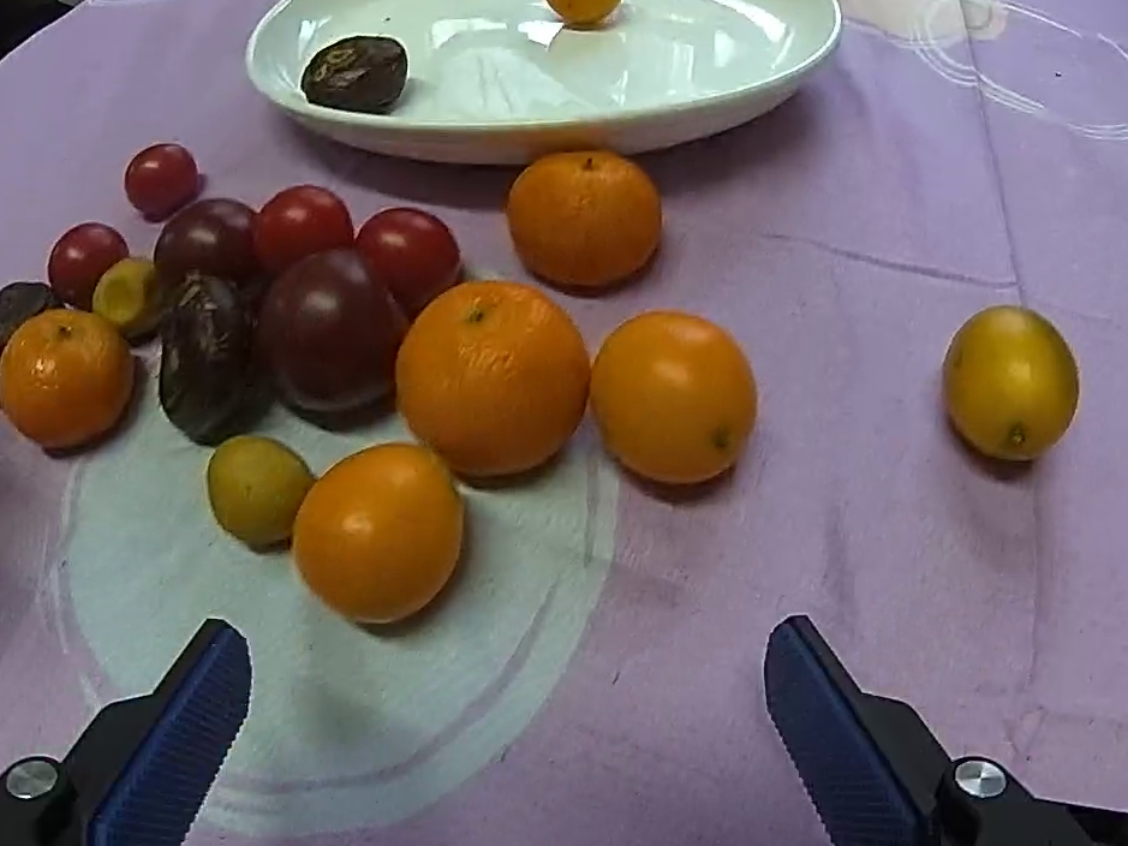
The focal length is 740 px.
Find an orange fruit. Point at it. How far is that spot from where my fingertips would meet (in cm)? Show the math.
Where the fingertips would meet: pixel (516, 631), depth ≈ 12.9 cm
Orange fruit: pixel (495, 365), depth ≈ 15.7 cm
Forward = object depth - fingertip depth = 15.7 - 12.9 = 2.8 cm
Right of the fingertips ≈ -0.4 cm
Down from the fingertips ≈ -5.0 cm
Distance = √(forward² + right² + down²) = √(2.8² + (-0.4)² + (-5.0)²) = 5.7 cm
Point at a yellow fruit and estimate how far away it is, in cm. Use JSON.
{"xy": [1009, 365], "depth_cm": 14.6}
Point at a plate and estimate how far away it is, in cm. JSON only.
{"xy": [722, 24], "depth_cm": 29.5}
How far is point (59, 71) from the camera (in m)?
0.38
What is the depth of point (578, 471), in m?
0.18
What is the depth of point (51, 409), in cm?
18.1
